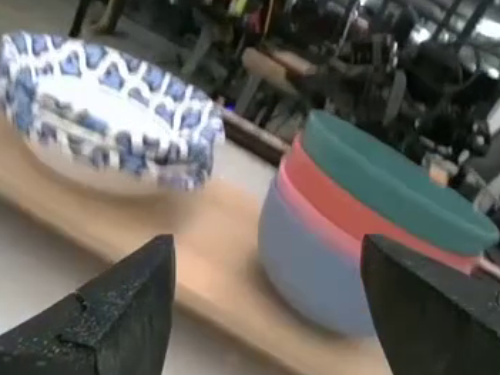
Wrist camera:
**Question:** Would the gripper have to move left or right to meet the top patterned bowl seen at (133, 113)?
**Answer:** left

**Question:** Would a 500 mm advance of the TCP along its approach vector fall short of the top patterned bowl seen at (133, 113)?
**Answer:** no

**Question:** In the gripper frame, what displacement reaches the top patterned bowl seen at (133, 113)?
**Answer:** 99 mm to the left, 36 mm down, 325 mm forward

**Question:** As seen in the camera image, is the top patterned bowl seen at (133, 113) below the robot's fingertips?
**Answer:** no

